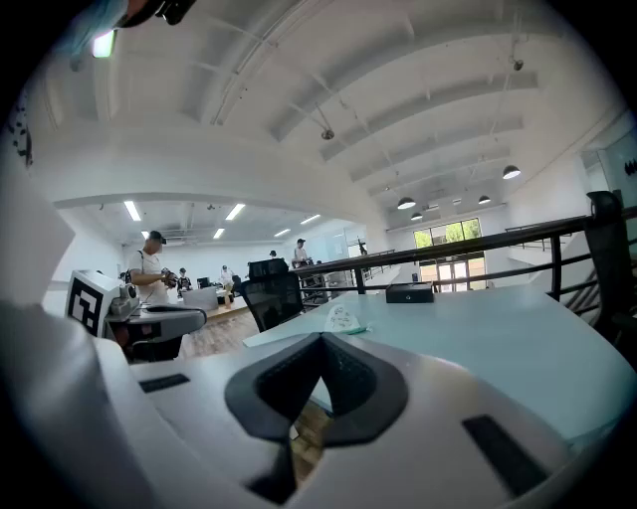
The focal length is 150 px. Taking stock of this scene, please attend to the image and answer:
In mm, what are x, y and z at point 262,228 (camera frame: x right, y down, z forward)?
(-2197, -1162, 5572)

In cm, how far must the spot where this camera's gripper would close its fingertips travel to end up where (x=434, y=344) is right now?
45.0

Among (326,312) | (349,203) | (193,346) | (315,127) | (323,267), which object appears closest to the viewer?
(326,312)

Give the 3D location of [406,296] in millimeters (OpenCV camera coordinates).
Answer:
(454, 201, 708)

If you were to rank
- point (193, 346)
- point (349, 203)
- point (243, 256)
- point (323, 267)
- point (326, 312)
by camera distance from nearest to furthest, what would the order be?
point (326, 312) < point (323, 267) < point (193, 346) < point (349, 203) < point (243, 256)

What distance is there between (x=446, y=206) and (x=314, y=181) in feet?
17.081

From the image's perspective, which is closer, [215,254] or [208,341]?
[208,341]

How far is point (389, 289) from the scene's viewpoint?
0.786 metres

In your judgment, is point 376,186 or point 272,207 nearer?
point 272,207

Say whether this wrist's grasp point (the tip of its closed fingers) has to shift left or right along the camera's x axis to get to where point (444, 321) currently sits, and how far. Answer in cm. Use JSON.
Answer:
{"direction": "right", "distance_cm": 45.9}

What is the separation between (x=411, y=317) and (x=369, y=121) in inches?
159.58

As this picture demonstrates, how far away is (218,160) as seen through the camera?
1.952m

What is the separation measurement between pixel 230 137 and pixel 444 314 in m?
3.506

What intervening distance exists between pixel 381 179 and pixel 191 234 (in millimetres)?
6997

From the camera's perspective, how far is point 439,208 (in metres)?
4.868

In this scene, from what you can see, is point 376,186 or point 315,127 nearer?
point 315,127

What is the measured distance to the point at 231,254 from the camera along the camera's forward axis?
528.3 cm

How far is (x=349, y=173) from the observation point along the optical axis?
4653 millimetres

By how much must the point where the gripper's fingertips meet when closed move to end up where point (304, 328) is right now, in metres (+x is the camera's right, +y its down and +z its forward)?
(-0.062, 0.273, 0.552)

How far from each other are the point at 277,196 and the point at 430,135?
4196 millimetres

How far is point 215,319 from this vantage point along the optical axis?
1146 mm

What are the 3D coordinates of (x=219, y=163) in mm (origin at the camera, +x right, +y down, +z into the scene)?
(-1625, -1548, 1959)

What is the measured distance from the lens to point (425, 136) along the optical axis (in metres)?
2.790

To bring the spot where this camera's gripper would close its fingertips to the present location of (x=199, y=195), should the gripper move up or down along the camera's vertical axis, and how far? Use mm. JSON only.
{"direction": "up", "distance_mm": 911}

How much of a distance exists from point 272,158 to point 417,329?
351.6cm

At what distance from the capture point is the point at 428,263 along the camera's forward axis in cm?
544.0

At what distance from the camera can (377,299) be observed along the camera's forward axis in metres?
0.877
